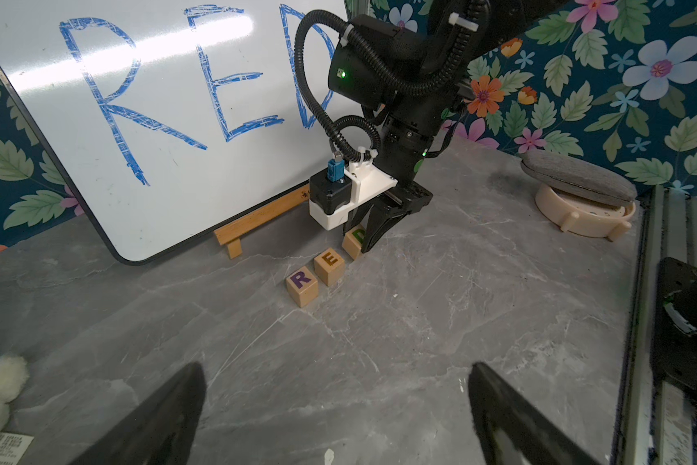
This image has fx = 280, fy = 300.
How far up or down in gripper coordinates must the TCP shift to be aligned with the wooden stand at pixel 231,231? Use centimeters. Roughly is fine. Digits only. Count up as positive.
-9
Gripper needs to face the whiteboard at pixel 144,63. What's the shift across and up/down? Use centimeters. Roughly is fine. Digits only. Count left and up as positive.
[+21, +10]
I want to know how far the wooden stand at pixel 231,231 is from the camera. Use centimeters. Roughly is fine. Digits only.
37
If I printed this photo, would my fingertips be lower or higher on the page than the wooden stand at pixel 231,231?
lower
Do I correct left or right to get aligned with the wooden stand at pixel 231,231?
left
